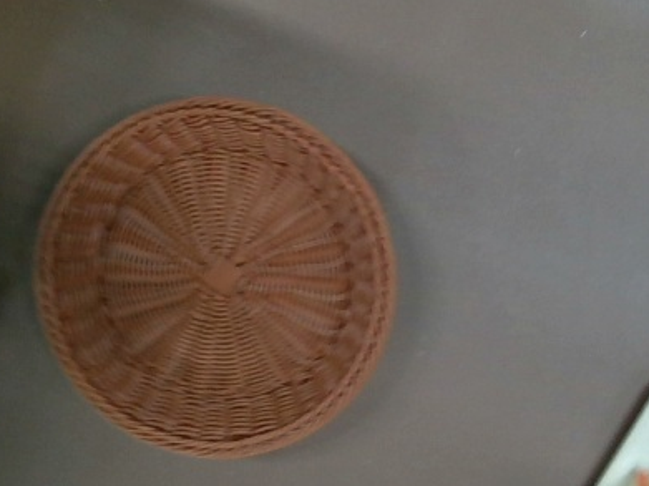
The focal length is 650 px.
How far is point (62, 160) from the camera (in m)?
0.558
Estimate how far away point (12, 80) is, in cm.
55.1
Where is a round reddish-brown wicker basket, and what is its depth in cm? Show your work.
Position in the image: (214, 256)
Opposite edges: (215, 98), (215, 456)
Size in pixels = 456 − 98 = 358 px
Physical size ≈ 28.9 cm
Distance from the camera = focal length × physical size ÷ size in pixels = 650 × 28.9 ÷ 358 = 52.5 cm
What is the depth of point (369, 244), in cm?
52.1
